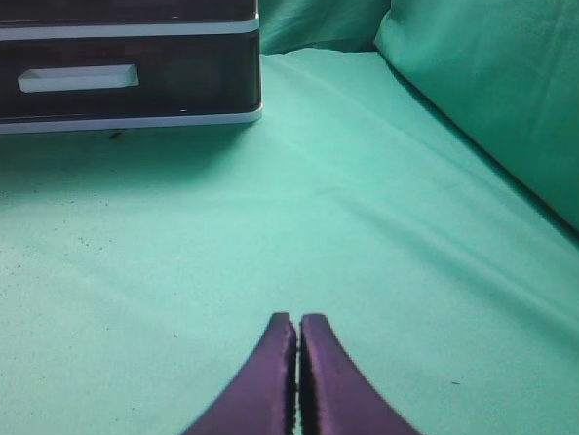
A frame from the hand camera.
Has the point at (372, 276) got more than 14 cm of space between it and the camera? Yes.
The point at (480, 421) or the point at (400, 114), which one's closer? The point at (480, 421).
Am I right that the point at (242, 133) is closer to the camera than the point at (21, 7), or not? No.
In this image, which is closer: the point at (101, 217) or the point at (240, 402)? The point at (240, 402).
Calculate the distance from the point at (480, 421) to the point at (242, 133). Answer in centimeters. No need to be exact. 33 cm.
